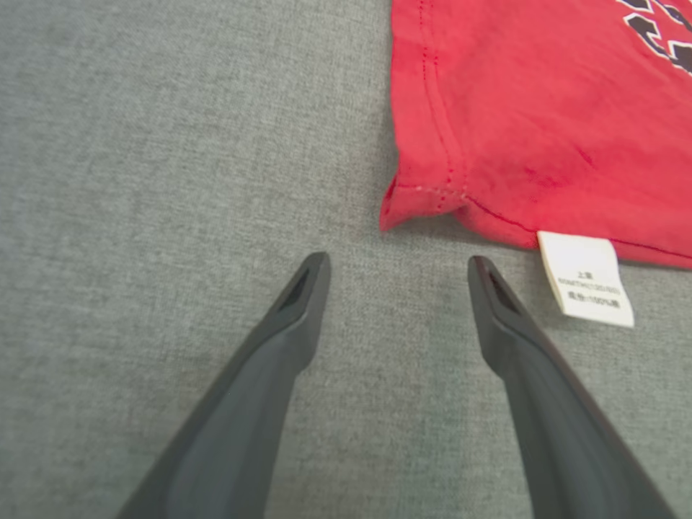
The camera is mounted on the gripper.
[request] Which of these is closer to the viewer: point (145, 236) or point (538, 143)?
[reply] Closer: point (145, 236)
[request] How far does the camera sit from point (328, 26) (centimeters)? Roughly is fine.
[reply] I'd estimate 13 cm.
[request] how much further back is point (688, 108) compared to point (68, 290)
Use centimeters. Roughly is fine.
[reply] Point (688, 108) is 6 cm farther back.
[request] In this picture, how far from the camera is point (331, 202) (centimeters)? Roughly is fine.
[reply] That's 11 cm.
